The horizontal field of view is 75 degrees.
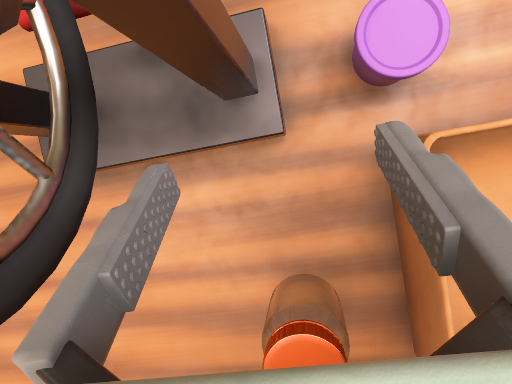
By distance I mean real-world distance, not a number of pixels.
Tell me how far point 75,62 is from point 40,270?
0.114 metres

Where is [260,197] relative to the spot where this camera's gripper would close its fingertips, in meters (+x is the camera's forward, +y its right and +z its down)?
(0.178, -0.002, 0.017)

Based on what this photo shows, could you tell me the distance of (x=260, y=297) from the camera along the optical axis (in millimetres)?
323

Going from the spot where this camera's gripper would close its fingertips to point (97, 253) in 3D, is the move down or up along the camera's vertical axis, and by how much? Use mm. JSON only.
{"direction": "down", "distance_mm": 29}

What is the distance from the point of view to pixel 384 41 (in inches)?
8.98

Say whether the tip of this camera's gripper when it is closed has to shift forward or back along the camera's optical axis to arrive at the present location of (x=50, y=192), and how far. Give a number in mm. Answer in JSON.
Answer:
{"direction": "forward", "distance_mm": 23}

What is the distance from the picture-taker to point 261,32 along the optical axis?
10.41 inches

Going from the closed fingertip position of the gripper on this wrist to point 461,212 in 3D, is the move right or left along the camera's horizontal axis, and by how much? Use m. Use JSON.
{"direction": "right", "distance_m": 0.040}

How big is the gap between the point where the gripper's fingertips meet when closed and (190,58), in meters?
0.068

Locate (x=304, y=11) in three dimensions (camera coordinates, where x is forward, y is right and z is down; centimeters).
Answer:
(28.8, 4.2, -15.5)

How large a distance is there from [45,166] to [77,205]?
0.90 inches

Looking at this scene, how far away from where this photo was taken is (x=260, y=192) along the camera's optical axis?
31.1 centimetres

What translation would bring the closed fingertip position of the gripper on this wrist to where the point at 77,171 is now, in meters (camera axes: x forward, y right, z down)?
(0.038, -0.097, 0.002)

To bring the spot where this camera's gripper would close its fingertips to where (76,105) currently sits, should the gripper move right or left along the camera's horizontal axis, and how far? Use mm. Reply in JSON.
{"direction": "left", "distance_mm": 104}

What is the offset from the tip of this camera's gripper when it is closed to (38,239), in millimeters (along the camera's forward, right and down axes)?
(8, -98, 32)

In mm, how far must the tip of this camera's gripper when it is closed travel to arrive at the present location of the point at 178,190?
40

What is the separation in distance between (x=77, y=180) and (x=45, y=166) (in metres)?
0.016

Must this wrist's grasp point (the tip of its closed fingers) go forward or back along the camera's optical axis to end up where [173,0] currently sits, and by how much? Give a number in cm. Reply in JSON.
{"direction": "back", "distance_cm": 2.9}

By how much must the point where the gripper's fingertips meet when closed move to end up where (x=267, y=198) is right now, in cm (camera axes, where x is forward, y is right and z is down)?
(17.7, 0.5, 1.8)

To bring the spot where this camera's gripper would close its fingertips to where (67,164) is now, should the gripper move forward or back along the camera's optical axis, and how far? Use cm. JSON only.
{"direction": "forward", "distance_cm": 3.7}
